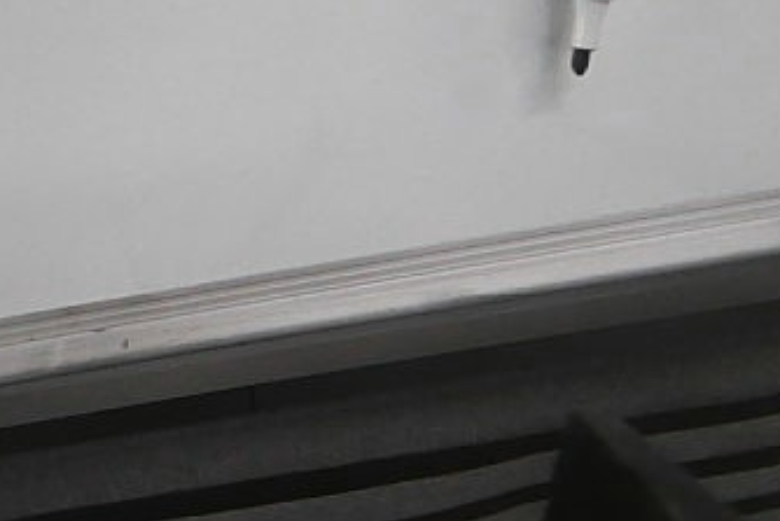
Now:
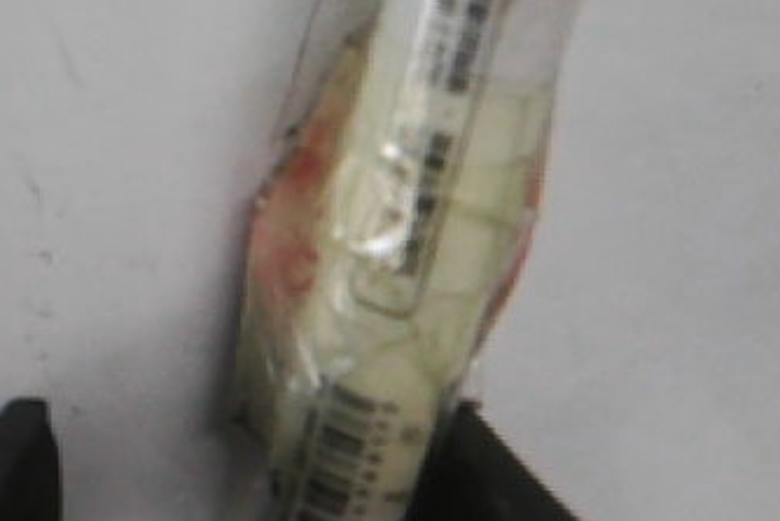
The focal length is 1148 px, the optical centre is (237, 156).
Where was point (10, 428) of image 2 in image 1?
on the gripper
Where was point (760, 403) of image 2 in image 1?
out of view
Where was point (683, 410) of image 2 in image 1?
out of view
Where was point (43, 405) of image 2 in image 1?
on the gripper
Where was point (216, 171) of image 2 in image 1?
out of view
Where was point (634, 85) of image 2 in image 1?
out of view
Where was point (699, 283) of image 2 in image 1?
out of view
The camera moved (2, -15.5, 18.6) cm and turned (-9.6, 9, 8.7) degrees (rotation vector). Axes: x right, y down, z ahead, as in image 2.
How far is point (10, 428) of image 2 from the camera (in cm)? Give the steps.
Same point in image 1: it moves with the camera, so can't triangulate
Depth by eye ≈ 10.3 cm
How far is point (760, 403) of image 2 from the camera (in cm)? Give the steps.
Same point in image 1: out of view, so can't triangulate
Depth by eye ≈ 14.9 cm
